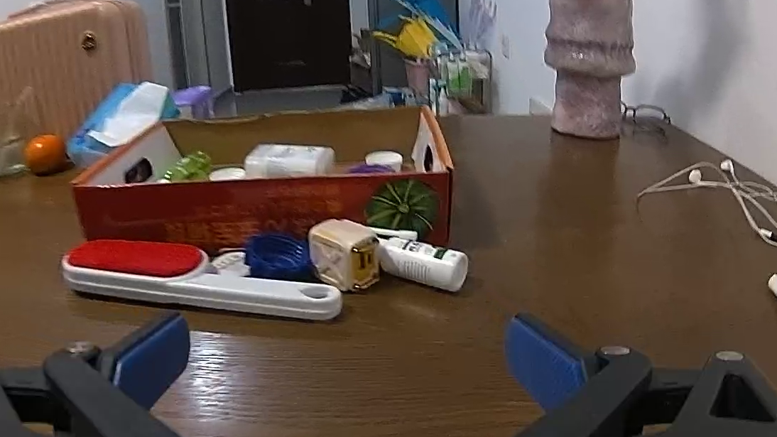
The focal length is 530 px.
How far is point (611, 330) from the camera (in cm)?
31.1
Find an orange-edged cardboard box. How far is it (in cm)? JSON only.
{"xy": [121, 198], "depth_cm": 42.2}
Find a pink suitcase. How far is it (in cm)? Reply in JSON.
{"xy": [69, 47], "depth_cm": 69.5}
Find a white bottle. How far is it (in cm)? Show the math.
Position in the image: (432, 266)
Edges: (379, 252), (466, 274)
Size in pixels = √((466 − 379)² + (274 − 252)²) = 90 px
Actual size ≈ 6.6 cm
Depth = focal length × actual size ÷ size in pixels = 530 × 6.6 ÷ 90 = 38.9 cm
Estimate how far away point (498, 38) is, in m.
2.106
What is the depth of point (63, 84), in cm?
71.4
